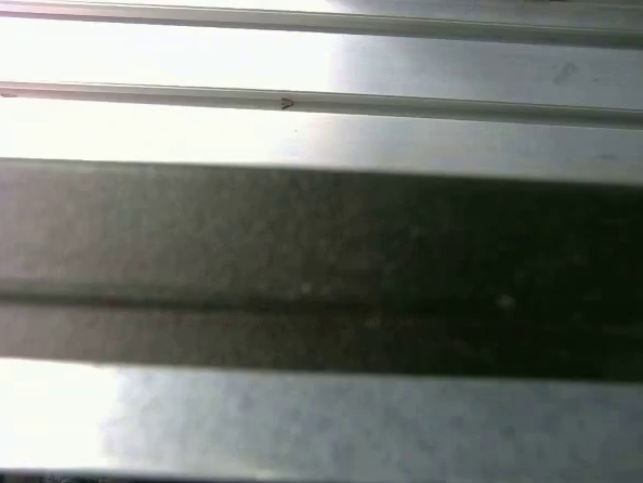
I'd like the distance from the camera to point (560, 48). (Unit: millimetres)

207 mm

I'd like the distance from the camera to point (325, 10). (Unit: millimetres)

207 mm

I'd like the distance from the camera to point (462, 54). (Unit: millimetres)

206 mm

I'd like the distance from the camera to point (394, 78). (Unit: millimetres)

204 mm

